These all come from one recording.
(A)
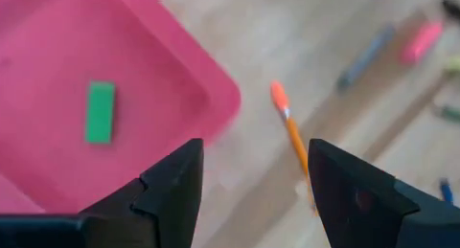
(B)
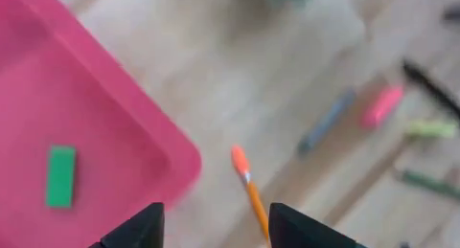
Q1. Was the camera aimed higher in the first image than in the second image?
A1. No

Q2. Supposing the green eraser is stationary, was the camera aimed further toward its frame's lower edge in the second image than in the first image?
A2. No

